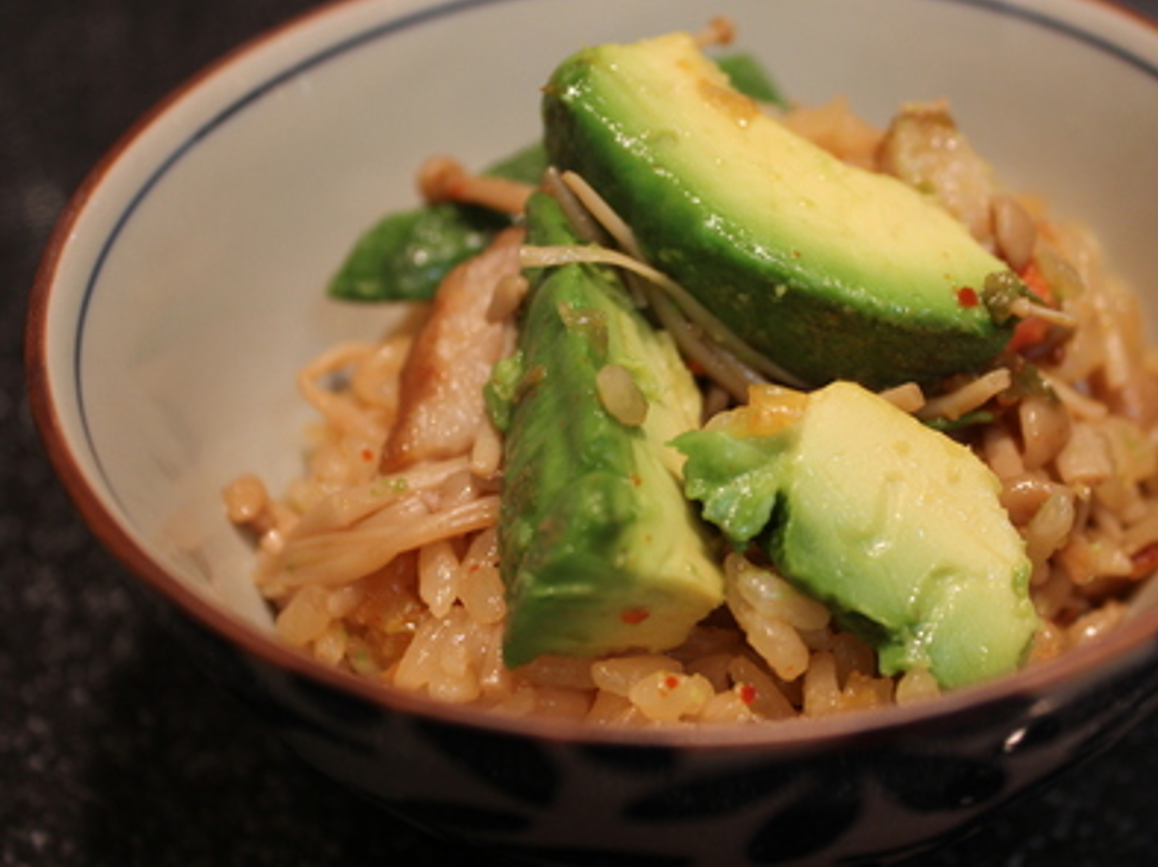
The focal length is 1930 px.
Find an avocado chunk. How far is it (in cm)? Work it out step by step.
Position in the image: (598, 471)
Edge pixels: (545, 195), (615, 648)
Apparent size = √((615 - 545)² + (648 - 195)²) = 458 px
Actual size ≈ 4.0 cm
Distance = focal length × actual size / apparent size = 1930 × 4.0 / 458 = 16.9 cm
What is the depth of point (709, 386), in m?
0.195
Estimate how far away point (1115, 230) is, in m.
0.243
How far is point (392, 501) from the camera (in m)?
0.195
